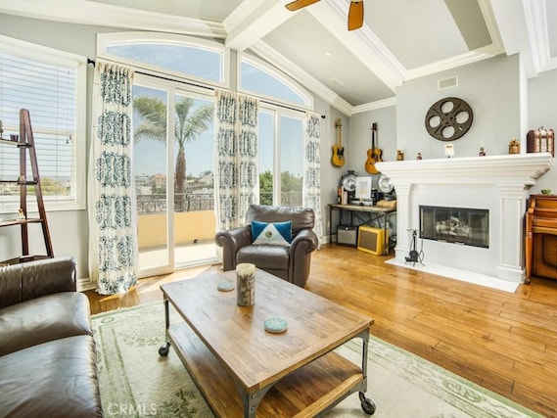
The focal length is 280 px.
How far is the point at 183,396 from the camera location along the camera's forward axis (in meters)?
1.57

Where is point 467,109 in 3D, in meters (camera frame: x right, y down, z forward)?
(2.49, -1.32, 3.62)

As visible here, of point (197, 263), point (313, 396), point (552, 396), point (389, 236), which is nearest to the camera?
point (313, 396)

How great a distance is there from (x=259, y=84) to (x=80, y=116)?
2.59 metres

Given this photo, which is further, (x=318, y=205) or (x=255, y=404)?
(x=318, y=205)

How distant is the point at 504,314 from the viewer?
254cm

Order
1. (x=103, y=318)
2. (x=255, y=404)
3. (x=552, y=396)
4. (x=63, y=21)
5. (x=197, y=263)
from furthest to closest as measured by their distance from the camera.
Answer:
1. (x=197, y=263)
2. (x=63, y=21)
3. (x=103, y=318)
4. (x=552, y=396)
5. (x=255, y=404)

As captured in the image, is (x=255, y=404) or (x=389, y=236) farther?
(x=389, y=236)

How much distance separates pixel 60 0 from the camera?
2.74m

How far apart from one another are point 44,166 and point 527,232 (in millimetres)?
5414

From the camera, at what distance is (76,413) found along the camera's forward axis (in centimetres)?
91

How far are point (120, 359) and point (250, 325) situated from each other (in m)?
1.08

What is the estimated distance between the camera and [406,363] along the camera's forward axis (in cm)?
183

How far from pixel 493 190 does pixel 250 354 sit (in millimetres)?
3732

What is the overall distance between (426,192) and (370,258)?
51.8 inches

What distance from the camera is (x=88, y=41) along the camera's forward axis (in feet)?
10.00

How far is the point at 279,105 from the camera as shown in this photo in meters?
4.68

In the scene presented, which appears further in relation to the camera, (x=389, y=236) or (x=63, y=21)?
(x=389, y=236)

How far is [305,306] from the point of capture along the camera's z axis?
167cm

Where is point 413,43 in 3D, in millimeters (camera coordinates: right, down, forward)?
(1760, -2154, 3577)

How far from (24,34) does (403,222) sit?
16.7 feet

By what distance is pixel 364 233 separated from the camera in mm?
4912

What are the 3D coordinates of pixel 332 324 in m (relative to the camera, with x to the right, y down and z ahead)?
(0.29, 0.61, 1.46)
